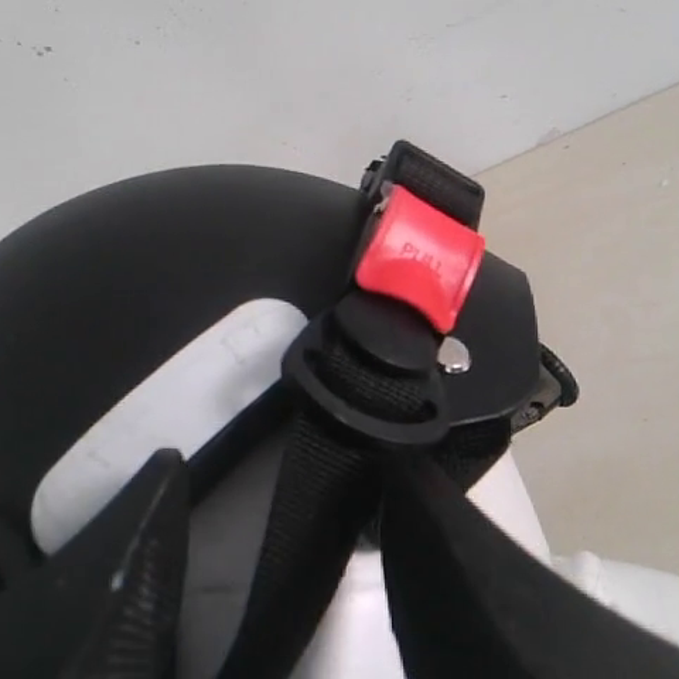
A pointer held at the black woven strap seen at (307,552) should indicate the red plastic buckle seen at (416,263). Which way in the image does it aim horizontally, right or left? right
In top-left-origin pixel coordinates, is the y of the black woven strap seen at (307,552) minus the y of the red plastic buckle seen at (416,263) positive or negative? positive
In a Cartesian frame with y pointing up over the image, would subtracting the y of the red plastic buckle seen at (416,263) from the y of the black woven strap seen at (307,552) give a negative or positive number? negative
